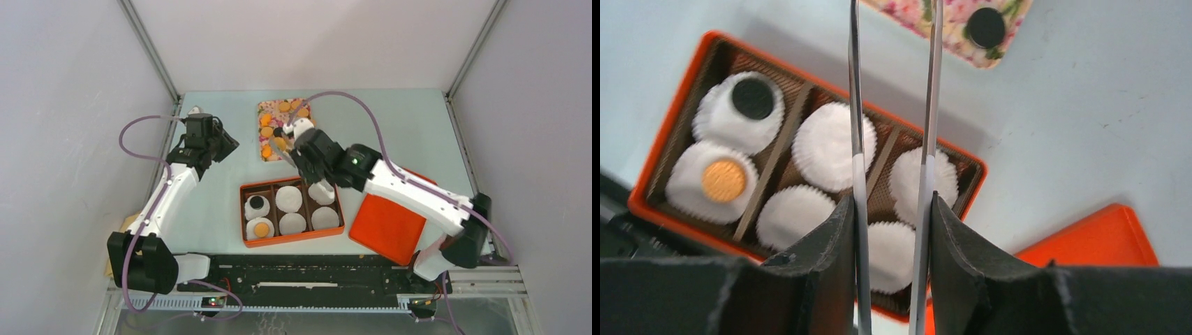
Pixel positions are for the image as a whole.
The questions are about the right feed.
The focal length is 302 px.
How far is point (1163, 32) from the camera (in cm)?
38.2
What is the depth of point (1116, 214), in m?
0.389
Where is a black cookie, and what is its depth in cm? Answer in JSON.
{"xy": [752, 98], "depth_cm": 33.8}
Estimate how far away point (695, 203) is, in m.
0.336
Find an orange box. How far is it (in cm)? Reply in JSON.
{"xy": [648, 210], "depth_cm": 30.0}
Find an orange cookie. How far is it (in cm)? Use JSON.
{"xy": [723, 180], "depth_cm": 34.2}
